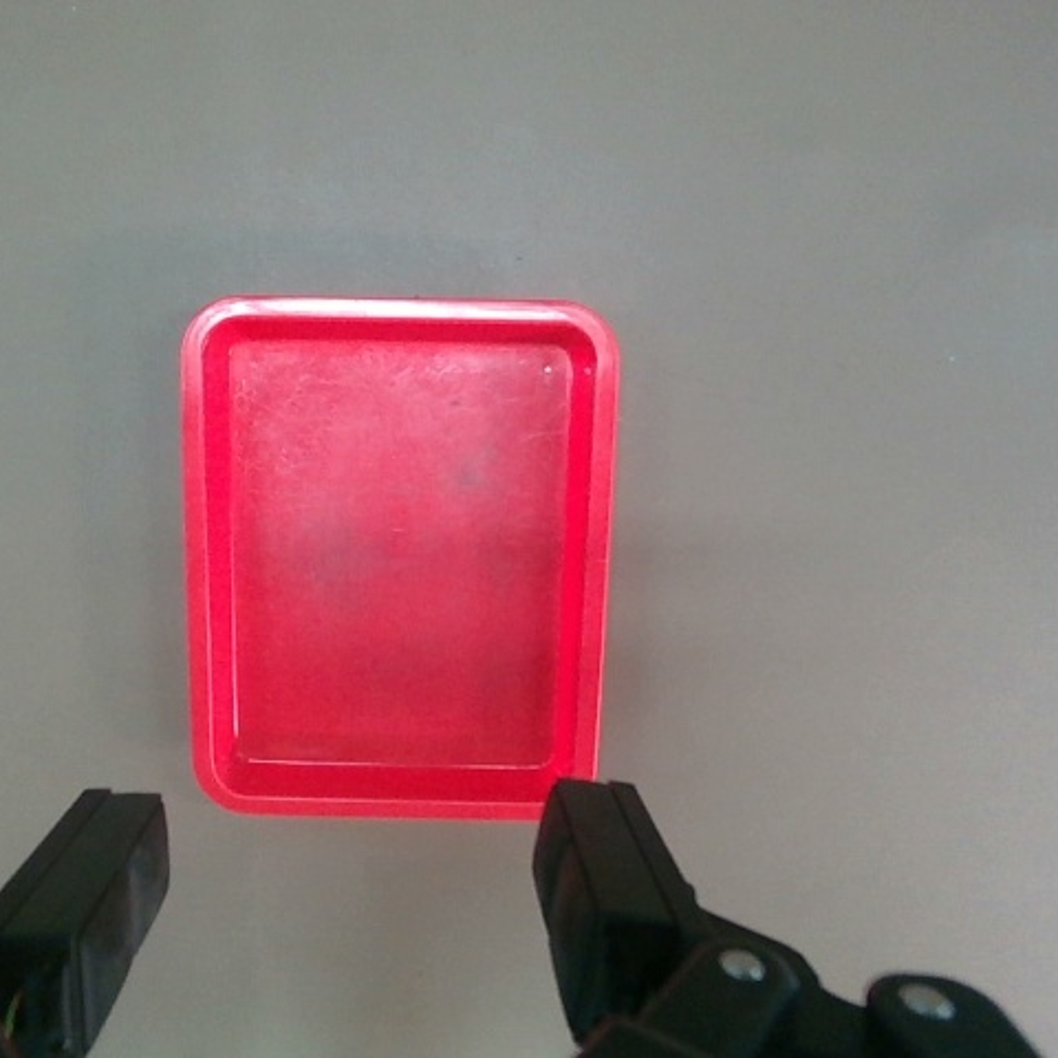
How wide is the red tray, so I know how far to open the claw (centimetres)? Answer: 26.1 cm.
Where along the depth axis is the red tray, counting from the camera (centimetres)? Answer: 55.3 cm.
